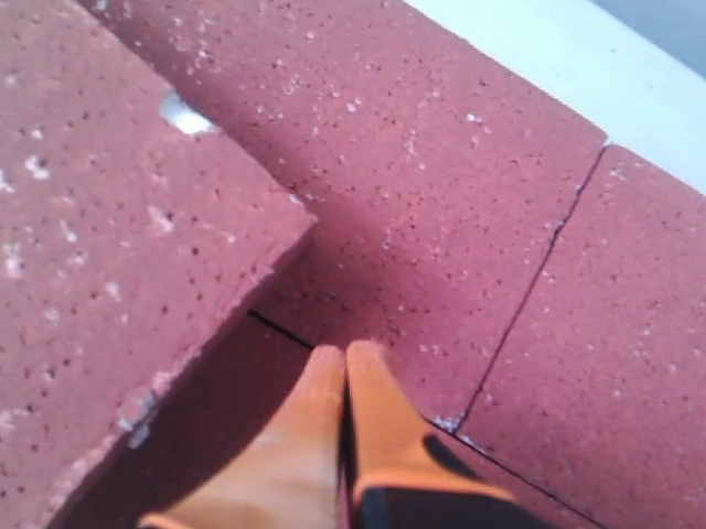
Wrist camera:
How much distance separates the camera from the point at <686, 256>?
about 18.8 cm
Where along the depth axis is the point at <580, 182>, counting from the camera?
about 18.7 cm
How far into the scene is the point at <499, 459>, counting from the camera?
about 17.5 cm
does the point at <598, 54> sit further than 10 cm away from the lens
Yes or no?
yes
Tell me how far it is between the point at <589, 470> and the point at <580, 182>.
about 9.4 cm
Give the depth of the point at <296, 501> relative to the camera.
about 6.3 cm
